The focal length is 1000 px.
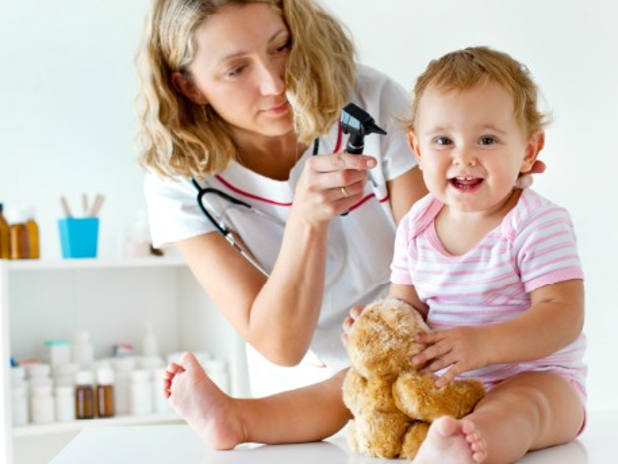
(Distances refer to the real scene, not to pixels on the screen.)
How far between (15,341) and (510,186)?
246 centimetres

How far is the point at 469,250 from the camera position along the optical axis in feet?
4.19

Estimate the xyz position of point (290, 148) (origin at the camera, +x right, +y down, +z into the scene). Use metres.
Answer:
(-0.03, -0.14, 1.71)

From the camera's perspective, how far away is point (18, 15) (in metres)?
3.38

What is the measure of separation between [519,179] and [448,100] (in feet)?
0.53

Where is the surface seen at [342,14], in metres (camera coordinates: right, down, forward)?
(0.12, -0.79, 3.61)

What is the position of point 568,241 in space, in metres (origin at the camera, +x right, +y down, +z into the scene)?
(0.32, 0.01, 1.23)

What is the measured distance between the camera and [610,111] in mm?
3418

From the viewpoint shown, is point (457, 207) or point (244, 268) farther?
point (244, 268)

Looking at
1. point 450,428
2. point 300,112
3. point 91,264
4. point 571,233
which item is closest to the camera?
point 450,428

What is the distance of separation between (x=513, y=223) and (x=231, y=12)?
1.79 ft

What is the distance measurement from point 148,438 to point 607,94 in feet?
8.40

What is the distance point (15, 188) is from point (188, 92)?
190 centimetres

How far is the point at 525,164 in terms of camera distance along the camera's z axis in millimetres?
1301

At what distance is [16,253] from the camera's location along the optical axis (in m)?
3.08

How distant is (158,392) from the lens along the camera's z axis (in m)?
3.19

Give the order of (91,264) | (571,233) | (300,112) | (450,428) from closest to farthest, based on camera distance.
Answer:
(450,428) → (571,233) → (300,112) → (91,264)

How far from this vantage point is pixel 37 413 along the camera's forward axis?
3031mm

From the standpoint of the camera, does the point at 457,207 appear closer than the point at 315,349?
Yes

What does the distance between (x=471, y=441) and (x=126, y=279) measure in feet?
8.67

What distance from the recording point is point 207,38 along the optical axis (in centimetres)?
151

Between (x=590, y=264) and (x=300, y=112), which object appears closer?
(x=300, y=112)

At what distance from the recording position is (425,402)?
1.09 m
